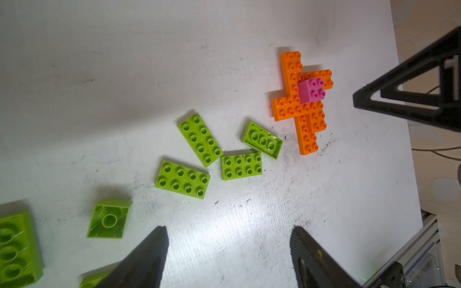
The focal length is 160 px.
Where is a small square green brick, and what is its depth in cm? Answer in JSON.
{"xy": [109, 219], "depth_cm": 16.7}
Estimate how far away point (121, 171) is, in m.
0.19
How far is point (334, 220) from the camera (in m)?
0.31
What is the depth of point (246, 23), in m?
0.24
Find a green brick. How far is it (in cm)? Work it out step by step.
Pixel: (183, 180)
Opposite edges: (158, 173), (207, 188)
Apparent size = sqrt((207 - 158)^2 + (188 - 173)^2) = 51 px
Physical size ≈ 6.2 cm
Distance from the camera = focal length * physical size / apparent size = 160 * 6.2 / 51 = 19.5 cm
